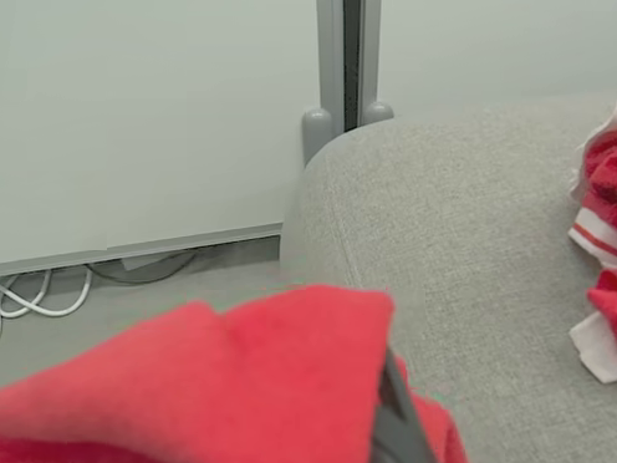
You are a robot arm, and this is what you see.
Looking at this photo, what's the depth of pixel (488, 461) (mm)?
230 mm
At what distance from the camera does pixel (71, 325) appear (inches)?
32.4 in
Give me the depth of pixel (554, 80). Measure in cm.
80.3 cm
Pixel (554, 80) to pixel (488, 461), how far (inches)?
27.1 in
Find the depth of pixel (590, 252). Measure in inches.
11.2 in
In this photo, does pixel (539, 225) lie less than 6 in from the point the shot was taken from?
No
